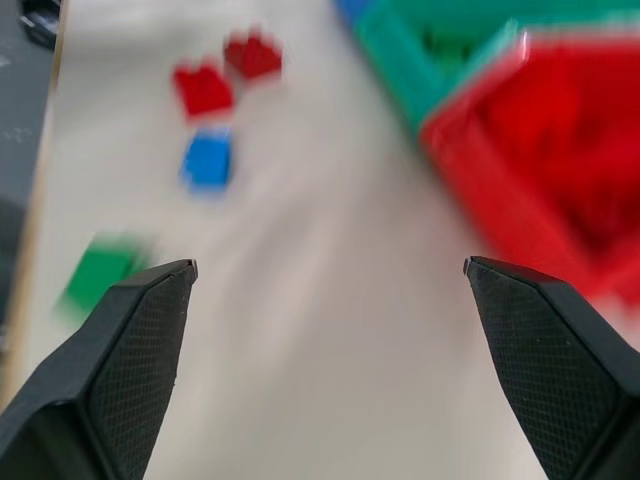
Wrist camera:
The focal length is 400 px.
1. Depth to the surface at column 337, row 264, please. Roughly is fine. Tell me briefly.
I'd say 20cm.
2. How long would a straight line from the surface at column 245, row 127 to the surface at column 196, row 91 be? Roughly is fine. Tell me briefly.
I get 4cm.
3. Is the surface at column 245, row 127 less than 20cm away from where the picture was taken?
no
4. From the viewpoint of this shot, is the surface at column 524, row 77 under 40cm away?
yes
